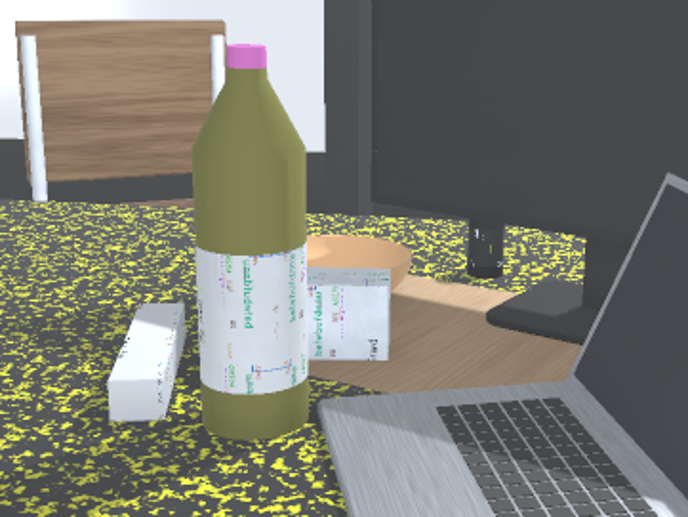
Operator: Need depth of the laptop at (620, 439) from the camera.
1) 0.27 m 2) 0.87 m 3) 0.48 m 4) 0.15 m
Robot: 2
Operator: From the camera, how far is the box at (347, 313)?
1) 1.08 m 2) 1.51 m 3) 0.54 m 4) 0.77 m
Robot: 1
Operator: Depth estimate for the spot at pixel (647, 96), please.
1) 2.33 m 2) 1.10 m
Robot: 2
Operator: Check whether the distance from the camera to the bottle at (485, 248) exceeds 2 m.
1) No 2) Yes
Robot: 1
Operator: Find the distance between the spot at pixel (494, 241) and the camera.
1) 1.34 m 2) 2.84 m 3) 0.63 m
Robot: 1
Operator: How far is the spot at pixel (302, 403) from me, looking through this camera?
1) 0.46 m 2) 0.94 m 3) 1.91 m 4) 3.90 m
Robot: 2
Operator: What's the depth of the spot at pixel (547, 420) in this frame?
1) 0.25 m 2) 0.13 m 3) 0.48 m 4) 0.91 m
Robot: 4
